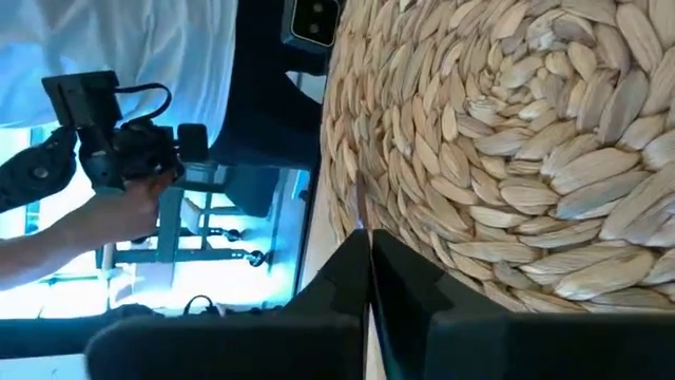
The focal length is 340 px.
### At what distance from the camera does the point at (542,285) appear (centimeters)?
14.9 centimeters

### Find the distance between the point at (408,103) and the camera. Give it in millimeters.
226 millimeters

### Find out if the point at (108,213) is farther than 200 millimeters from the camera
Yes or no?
Yes

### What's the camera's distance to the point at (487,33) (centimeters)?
17.8 centimeters

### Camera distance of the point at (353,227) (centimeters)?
27.7 centimeters

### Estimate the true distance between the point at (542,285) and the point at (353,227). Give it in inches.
5.9 inches

